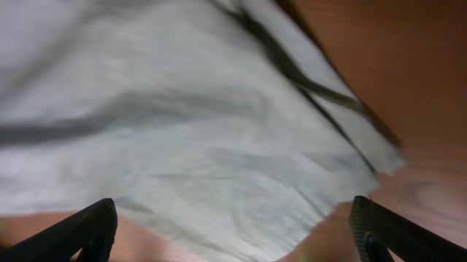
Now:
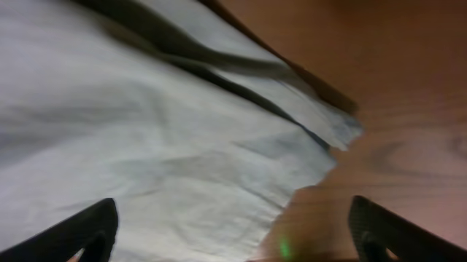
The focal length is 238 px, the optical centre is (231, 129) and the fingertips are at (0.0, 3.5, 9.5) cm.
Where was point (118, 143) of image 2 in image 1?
[219, 133]
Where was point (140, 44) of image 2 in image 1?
[278, 65]
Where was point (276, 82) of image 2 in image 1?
[350, 113]
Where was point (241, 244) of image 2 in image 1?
[282, 241]
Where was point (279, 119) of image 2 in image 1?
[345, 140]
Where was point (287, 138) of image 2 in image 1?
[344, 157]
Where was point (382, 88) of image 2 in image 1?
[426, 133]
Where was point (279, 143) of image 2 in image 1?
[337, 160]
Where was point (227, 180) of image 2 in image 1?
[287, 182]
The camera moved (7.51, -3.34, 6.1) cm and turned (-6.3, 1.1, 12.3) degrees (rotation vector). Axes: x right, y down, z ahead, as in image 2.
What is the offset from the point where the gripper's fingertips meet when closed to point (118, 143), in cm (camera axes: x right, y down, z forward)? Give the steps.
In image 1: (219, 133)
Lens distortion: small
Without the rotation = (219, 133) rotated by (6.3, -1.1, -12.3) degrees = (213, 110)
Shift in x = 213 - 118 = 95 px
Pixels from centre = 213 - 231 = -18 px
Depth = (focal length * move right - pixels from centre * move ahead) / shift = (238 * 7.51 - (-18) * 6.1) / 95 = (1787.38 - (-109.8)) / 95 = 1897.18 / 95 = 20.0 cm
Right of the camera = (x - centre x) * depth / focal length = (118 - 231) * 20.0 / 238 = -9.5 cm
Down from the camera = (y - centre y) * depth / focal length = (143 - 129) * 20.0 / 238 = 1.2 cm
From the fingertips = (right, down, depth) - fingertips = (-9.5, 1.2, 20.0) - (0.0, 3.5, 9.5) = (-9.5, -2.3, 10.5) cm
Would the fingertips close on that exact spot? no
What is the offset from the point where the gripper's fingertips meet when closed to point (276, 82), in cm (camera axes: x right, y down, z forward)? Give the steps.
In image 1: (350, 113)
Lens distortion: small
Without the rotation = (350, 113) rotated by (6.3, -1.1, -12.3) degrees = (338, 62)
Shift in x = 338 - 276 = 62 px
Pixels from centre = 338 - 231 = 107 px
Depth = (focal length * move right - pixels from centre * move ahead) / shift = (238 * 7.51 - 107 * 6.1) / 62 = (1787.38 - 652.7) / 62 = 1134.68 / 62 = 18.3 cm
Right of the camera = (x - centre x) * depth / focal length = (276 - 231) * 18.3 / 238 = 3.5 cm
Down from the camera = (y - centre y) * depth / focal length = (82 - 129) * 18.3 / 238 = -3.6 cm
From the fingertips = (right, down, depth) - fingertips = (3.5, -3.6, 18.3) - (0.0, 3.5, 9.5) = (3.5, -7.1, 8.8) cm
Would the fingertips close on that exact spot? no
